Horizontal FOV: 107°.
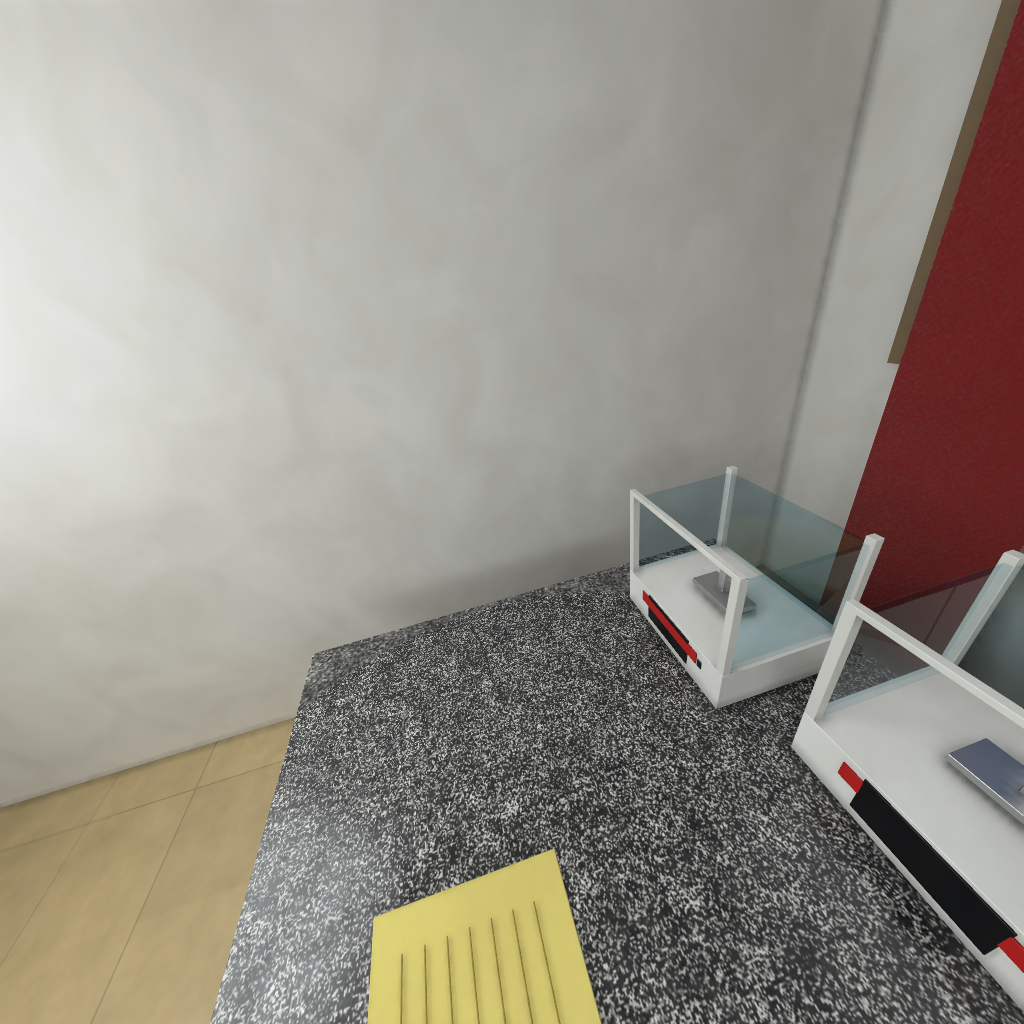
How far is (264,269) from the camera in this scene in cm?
128.0

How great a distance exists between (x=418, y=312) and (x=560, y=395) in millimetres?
677

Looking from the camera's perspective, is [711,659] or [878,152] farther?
[878,152]

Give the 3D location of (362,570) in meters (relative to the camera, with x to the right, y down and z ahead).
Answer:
(-0.743, 0.291, 1.890)

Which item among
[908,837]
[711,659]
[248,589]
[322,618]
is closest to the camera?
[908,837]

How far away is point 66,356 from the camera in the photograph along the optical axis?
1.263 metres

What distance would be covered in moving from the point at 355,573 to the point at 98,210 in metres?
1.491

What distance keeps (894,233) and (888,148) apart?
29.8cm

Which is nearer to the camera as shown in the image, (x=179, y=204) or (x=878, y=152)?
(x=179, y=204)

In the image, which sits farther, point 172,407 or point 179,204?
point 172,407

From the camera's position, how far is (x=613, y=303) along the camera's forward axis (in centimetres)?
159.1

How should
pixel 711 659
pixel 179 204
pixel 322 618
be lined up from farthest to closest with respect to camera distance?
pixel 322 618 → pixel 179 204 → pixel 711 659

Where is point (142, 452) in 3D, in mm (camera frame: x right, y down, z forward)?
(-1399, -225, 1439)

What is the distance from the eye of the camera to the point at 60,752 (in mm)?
1963

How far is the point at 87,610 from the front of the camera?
166.3 centimetres

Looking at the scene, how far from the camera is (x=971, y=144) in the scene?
119.9cm

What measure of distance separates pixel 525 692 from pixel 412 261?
5.012ft

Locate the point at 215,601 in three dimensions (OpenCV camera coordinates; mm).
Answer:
(-1391, 420, 1783)

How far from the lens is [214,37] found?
1035mm

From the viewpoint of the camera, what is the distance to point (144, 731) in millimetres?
2026

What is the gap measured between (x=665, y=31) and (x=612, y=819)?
232.5cm

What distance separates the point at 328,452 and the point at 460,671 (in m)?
1.036

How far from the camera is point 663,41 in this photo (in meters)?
1.252
